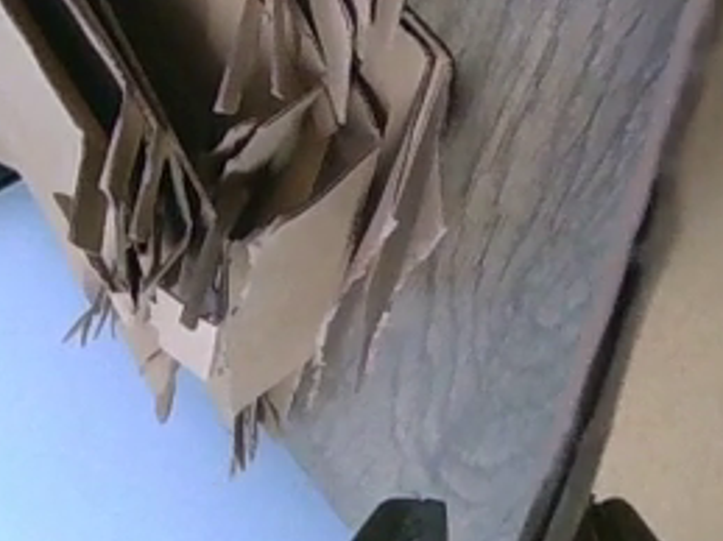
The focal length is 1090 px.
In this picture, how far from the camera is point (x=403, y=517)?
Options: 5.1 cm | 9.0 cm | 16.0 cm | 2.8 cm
9.0 cm

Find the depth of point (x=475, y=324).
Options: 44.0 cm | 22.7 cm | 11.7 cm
44.0 cm

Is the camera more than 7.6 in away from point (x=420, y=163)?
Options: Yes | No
Yes

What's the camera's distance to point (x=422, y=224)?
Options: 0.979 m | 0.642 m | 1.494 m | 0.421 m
0.421 m

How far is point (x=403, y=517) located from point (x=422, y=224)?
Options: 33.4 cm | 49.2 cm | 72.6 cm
33.4 cm

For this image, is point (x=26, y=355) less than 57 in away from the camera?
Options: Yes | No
Yes

